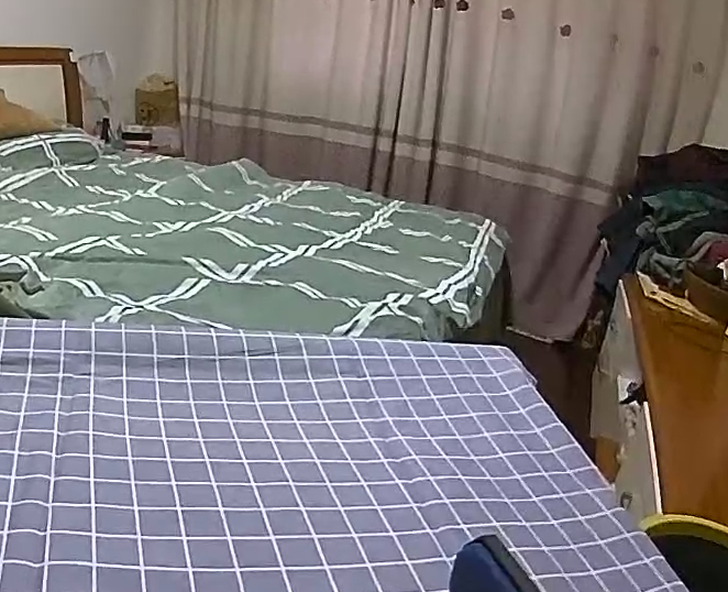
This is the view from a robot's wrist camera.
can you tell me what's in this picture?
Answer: a bedroom with two beds covered in patterned fabric, long curtains behind them, and a wooden piece of furniture with clothes piled by it on the right.
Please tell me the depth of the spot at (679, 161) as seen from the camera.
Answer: Approximately 8.6 feet.
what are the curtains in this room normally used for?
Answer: covering the window and blocking light
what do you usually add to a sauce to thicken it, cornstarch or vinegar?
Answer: cornstarch
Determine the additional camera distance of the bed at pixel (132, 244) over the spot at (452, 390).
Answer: Approximately 2.9 feet.
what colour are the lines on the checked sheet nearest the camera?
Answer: white
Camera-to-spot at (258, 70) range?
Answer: Approximately 11.3 feet.
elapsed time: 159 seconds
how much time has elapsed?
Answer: 159 seconds
